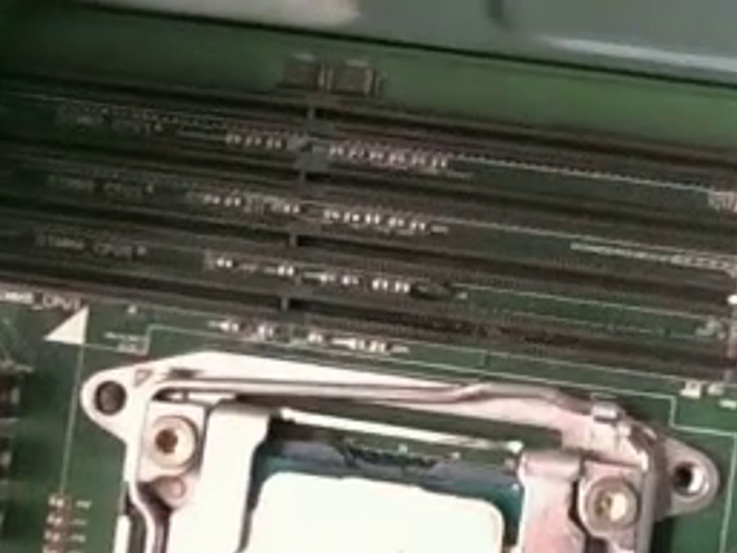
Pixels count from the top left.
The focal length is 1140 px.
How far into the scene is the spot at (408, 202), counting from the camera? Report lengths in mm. 185 mm
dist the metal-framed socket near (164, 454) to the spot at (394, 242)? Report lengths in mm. 50 mm
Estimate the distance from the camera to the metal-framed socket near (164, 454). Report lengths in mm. 185 mm
